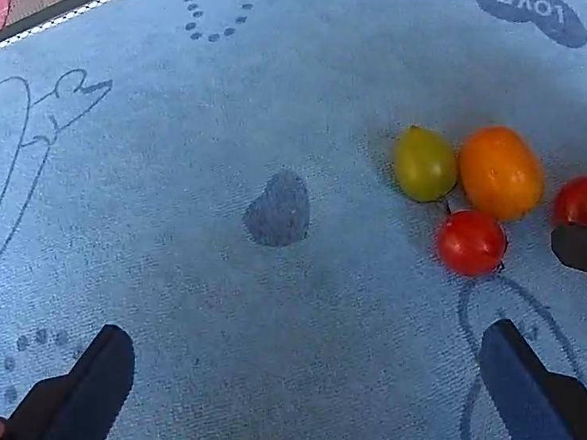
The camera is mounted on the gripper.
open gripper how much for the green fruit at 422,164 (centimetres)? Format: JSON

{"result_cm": 2.8}

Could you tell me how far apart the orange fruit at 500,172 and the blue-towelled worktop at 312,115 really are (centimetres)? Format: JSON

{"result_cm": 10.0}

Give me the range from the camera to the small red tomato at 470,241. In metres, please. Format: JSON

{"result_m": 0.181}

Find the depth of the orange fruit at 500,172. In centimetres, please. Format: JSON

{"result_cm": 18.7}

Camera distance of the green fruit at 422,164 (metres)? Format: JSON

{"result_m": 0.198}

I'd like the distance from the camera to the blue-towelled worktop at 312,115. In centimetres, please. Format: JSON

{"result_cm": 24.4}

